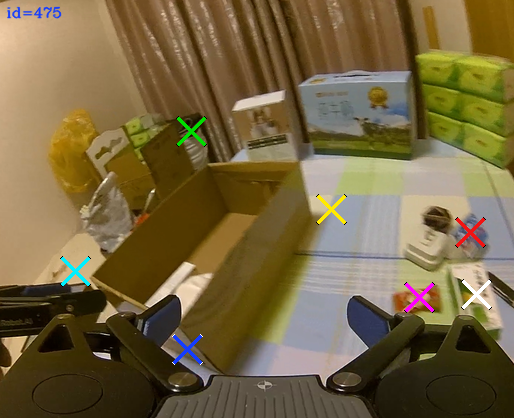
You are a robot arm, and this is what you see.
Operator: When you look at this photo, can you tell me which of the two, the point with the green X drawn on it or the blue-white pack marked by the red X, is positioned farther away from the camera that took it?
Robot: The point with the green X drawn on it.
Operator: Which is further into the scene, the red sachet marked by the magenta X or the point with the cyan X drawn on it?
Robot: The point with the cyan X drawn on it.
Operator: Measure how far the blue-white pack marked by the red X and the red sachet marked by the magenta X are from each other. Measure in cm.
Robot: 13.6 cm.
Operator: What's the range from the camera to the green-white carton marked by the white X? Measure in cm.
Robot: 26.6 cm.
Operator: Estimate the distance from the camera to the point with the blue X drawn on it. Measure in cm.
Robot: 30.5 cm.
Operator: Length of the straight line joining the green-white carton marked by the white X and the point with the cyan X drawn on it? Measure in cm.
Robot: 153.3 cm.
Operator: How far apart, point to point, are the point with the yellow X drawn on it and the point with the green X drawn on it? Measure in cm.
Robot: 127.5 cm.
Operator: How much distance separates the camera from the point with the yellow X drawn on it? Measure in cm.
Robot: 55.0 cm.
